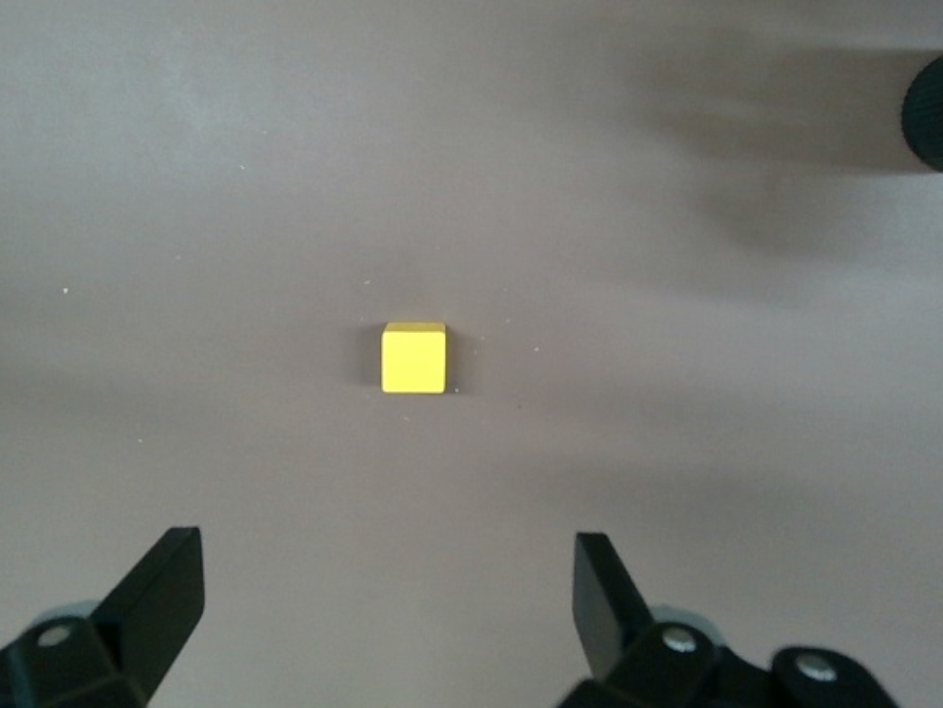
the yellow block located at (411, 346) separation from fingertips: 0.340 metres
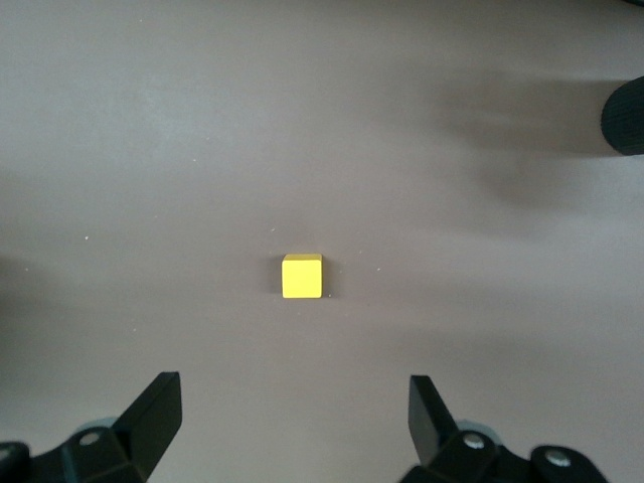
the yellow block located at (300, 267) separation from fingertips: 0.337 metres
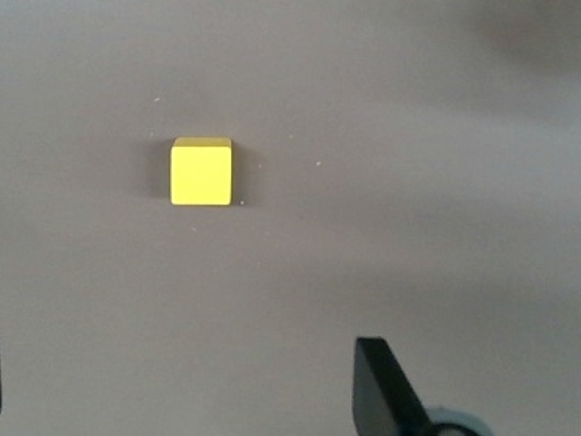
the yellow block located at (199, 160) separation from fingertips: 0.341 metres
